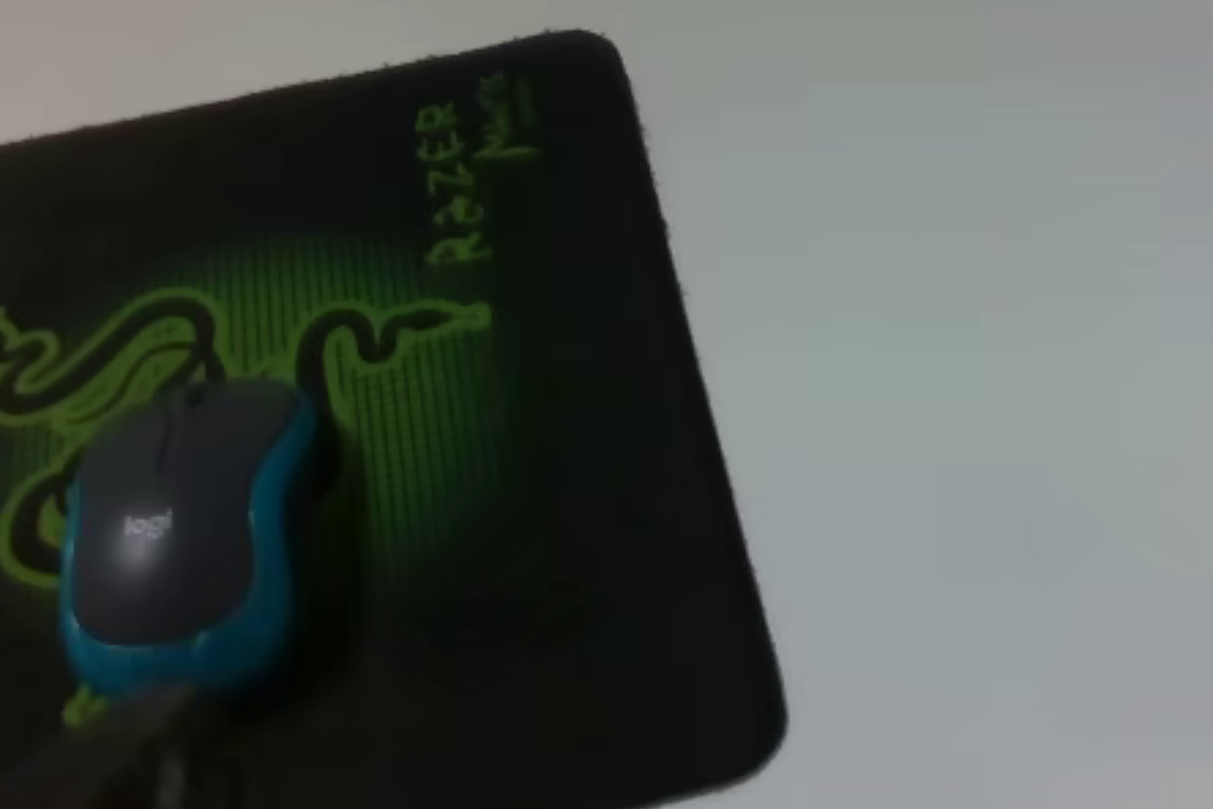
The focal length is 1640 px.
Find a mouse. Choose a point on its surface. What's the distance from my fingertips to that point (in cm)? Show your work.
Where the fingertips would meet: pixel (867, 794), depth: about 12.0 cm
Mouse: pixel (187, 496), depth: about 39.6 cm
Forward = object depth - fingertip depth = 39.6 - 12.0 = 27.6 cm
Right of the fingertips: about -15.2 cm
Down from the fingertips: about -0.1 cm
Distance = sqrt(forward^2 + right^2 + down^2) = sqrt(27.6^2 + (-15.2)^2 + (-0.1)^2) = 31.5 cm
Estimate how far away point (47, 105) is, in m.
0.544
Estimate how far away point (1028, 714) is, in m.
0.385
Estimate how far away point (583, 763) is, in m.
0.385
